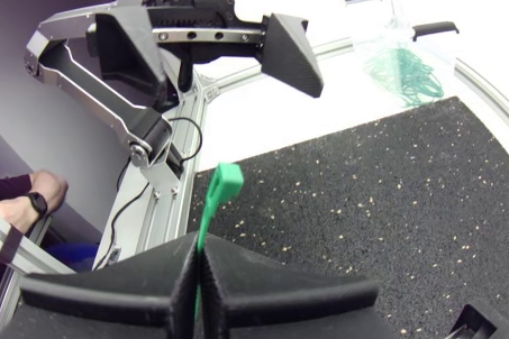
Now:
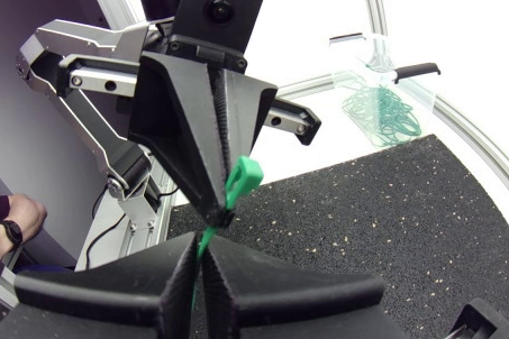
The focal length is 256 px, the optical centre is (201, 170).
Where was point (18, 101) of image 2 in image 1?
[37, 85]
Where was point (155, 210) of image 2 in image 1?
[178, 176]
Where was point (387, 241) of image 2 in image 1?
[412, 203]
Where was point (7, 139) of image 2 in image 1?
[29, 123]
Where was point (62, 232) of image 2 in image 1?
[90, 209]
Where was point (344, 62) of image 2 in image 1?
[361, 21]
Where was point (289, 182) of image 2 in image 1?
[312, 143]
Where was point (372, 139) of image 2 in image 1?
[395, 100]
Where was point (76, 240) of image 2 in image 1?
[101, 212]
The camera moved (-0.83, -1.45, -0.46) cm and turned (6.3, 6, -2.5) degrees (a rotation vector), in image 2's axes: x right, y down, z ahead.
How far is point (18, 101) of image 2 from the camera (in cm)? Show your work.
Match in image 1: (37, 85)
Lens distortion: too large to triangulate
Depth ≈ 127.5 cm
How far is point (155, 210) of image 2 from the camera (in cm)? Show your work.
Match in image 1: (178, 176)
Lens distortion: small
With the camera's turn undone = (178, 176) rotated by (-6.3, -6, 2.5) degrees = (149, 203)
Shift in y = 203 - 210 = -7 px, too small to triangulate
Depth ≈ 46.8 cm
